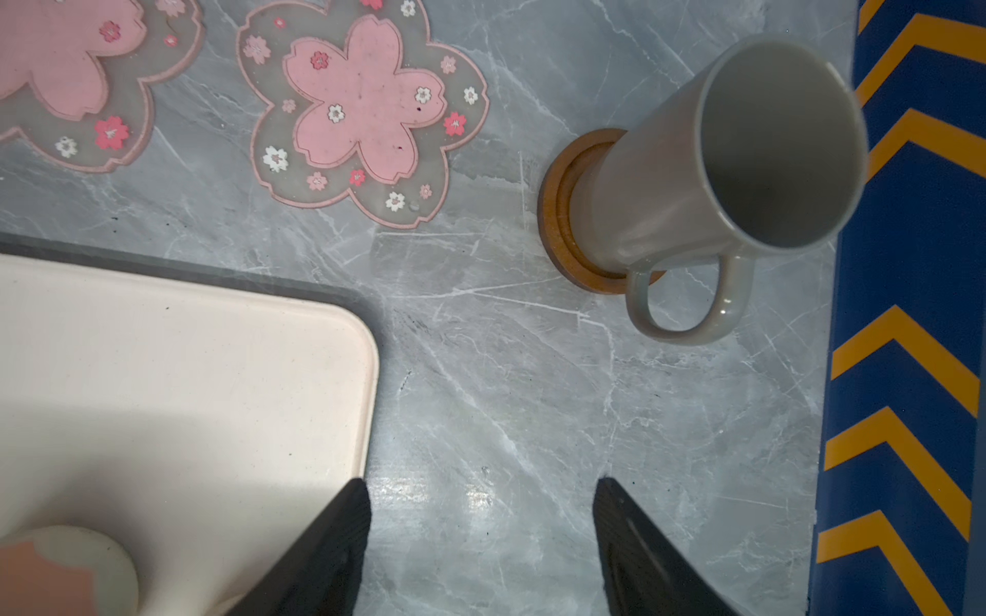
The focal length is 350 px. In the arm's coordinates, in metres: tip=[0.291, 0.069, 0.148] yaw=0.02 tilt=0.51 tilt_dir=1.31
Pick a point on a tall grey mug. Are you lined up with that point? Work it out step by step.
Tall grey mug: pixel (676, 197)
Where the gripper would land: (445, 383)
Error right in the image ≈ 0.087 m
Error up in the image ≈ 0.090 m
Image right, in the arm's axes = (cos(yaw), sin(yaw)) = (cos(0.02), sin(0.02)) = (1.000, 0.020)
Image up, in the arm's axes = (-sin(yaw), cos(yaw)) = (-0.020, 1.000)
Move = error right × image right + error up × image up = 0.087 × (1.000, 0.020) + 0.090 × (-0.020, 1.000) = (0.085, 0.092) m
Goal = tip + move = (0.291, 0.069) + (0.085, 0.092) = (0.376, 0.161) m
Length of the move = √(0.085² + 0.092²) = 0.125 m
Lined up (within 0.02 m)? 0.125 ≥ 0.02, so no
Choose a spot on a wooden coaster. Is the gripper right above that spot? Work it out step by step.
Wooden coaster: pixel (607, 283)
Where the gripper would land: (445, 383)
Error right in the image ≈ 0.111 m
Error up in the image ≈ 0.064 m
Image right, in the arm's axes = (cos(yaw), sin(yaw)) = (cos(0.02), sin(0.02)) = (1.000, 0.020)
Image up, in the arm's axes = (-sin(yaw), cos(yaw)) = (-0.020, 1.000)
Move = error right × image right + error up × image up = 0.111 × (1.000, 0.020) + 0.064 × (-0.020, 1.000) = (0.110, 0.066) m
Goal = tip + move = (0.291, 0.069) + (0.110, 0.066) = (0.401, 0.135) m
Length of the move = √(0.110² + 0.066²) = 0.128 m
Lined up (within 0.02 m)? 0.128 ≥ 0.02, so no
